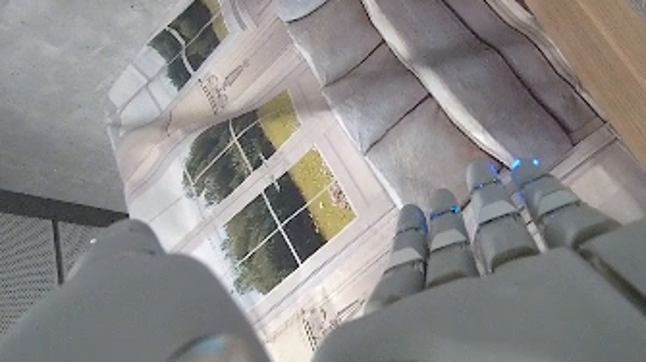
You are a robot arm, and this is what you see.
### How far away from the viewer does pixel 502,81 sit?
64.1 centimeters

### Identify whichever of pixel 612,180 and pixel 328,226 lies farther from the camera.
pixel 328,226

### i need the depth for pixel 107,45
128.3 centimeters

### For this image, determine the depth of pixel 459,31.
72.5 centimeters

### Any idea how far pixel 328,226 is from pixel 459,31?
38.9 centimeters

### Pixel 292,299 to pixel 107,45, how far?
92.4 centimeters

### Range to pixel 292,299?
75.3 centimeters

